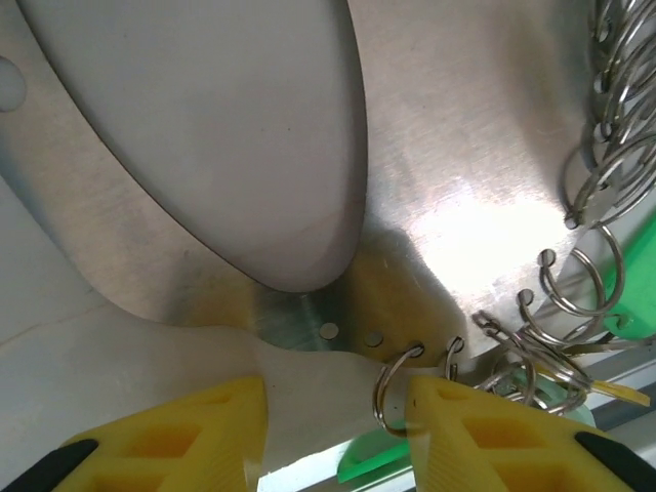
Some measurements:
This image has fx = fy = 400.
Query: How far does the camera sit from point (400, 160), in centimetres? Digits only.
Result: 8.2
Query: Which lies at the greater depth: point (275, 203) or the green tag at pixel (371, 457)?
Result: green tag at pixel (371, 457)
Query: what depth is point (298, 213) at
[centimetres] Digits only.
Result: 8.2
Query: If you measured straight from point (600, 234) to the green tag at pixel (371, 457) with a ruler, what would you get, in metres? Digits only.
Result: 0.080
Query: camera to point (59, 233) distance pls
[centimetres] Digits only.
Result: 7.6
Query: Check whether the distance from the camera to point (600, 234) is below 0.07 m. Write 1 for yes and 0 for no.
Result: 0
